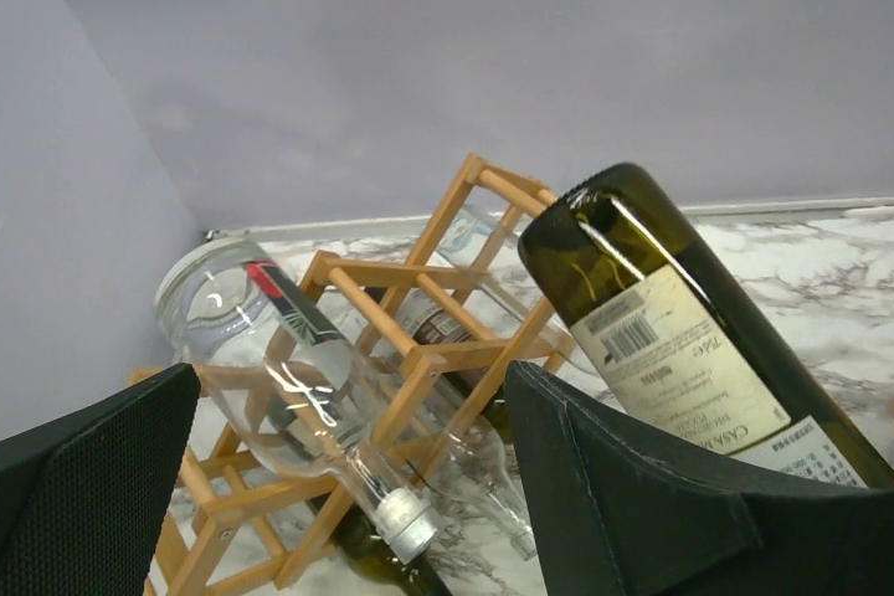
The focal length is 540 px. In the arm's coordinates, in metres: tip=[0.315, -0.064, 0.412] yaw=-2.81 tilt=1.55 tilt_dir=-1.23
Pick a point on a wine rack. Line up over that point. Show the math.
Wine rack: pixel (241, 508)
Spot straight below the gripper: (402, 548)
Gap right in the picture ~ -0.091 m
Gap up in the picture ~ 0.023 m
Picture right, in the arm's axes = (cos(yaw), sin(yaw)) = (cos(-2.81), sin(-2.81)) = (-0.946, -0.326)
Picture up, in the arm's axes = (-sin(yaw), cos(yaw)) = (0.326, -0.946)
Move = gap right * picture right + gap up * picture up = -0.091 * (-0.946, -0.326) + 0.023 * (0.326, -0.946) = (0.094, 0.008) m
New position = tip + move = (0.315, -0.064) + (0.094, 0.008) = (0.409, -0.056) m
Distance to move = sqrt(0.094**2 + 0.008**2) = 0.094 m
Lined up before the move (within 0.02 m)? 0.094 >= 0.02, so no
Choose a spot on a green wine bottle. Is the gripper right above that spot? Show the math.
Green wine bottle: pixel (431, 325)
Spot straight below the gripper: (402, 548)
Gap right in the picture ~ 0.028 m
Gap up in the picture ~ 0.203 m
Picture right, in the arm's axes = (cos(yaw), sin(yaw)) = (cos(-2.81), sin(-2.81)) = (-0.946, -0.326)
Picture up, in the arm's axes = (-sin(yaw), cos(yaw)) = (0.326, -0.946)
Move = gap right * picture right + gap up * picture up = 0.028 * (-0.946, -0.326) + 0.203 * (0.326, -0.946) = (0.040, -0.201) m
New position = tip + move = (0.315, -0.064) + (0.040, -0.201) = (0.355, -0.265) m
Distance to move = sqrt(0.040**2 + (-0.201)**2) = 0.205 m
Lined up (within 0.02 m)? 0.205 >= 0.02, so no
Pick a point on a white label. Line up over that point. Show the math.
White label: pixel (679, 378)
Spot straight below the gripper: (402, 548)
Gap right in the picture ~ 0.128 m
Gap up in the picture ~ 0.038 m
Picture right, in the arm's axes = (cos(yaw), sin(yaw)) = (cos(-2.81), sin(-2.81)) = (-0.946, -0.326)
Picture up, in the arm's axes = (-sin(yaw), cos(yaw)) = (0.326, -0.946)
Move = gap right * picture right + gap up * picture up = 0.128 * (-0.946, -0.326) + 0.038 * (0.326, -0.946) = (-0.109, -0.078) m
New position = tip + move = (0.315, -0.064) + (-0.109, -0.078) = (0.206, -0.142) m
Distance to move = sqrt((-0.109)**2 + (-0.078)**2) = 0.134 m
Lined up before the move (within 0.02 m)? 0.134 >= 0.02, so no
